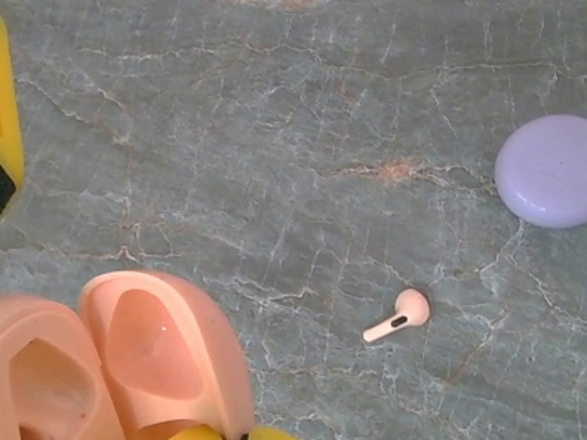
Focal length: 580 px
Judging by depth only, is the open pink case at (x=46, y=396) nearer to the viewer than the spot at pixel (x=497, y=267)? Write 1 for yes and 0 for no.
1
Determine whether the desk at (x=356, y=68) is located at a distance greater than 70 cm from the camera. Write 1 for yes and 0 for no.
0
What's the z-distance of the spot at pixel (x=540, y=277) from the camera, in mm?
Approximately 263 mm.
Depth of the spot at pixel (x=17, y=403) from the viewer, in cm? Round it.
The spot at pixel (x=17, y=403) sits about 7 cm away.
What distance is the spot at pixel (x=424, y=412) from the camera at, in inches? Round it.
I'd say 10 in.
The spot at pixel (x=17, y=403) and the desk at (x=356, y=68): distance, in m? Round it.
My estimate is 0.26 m.
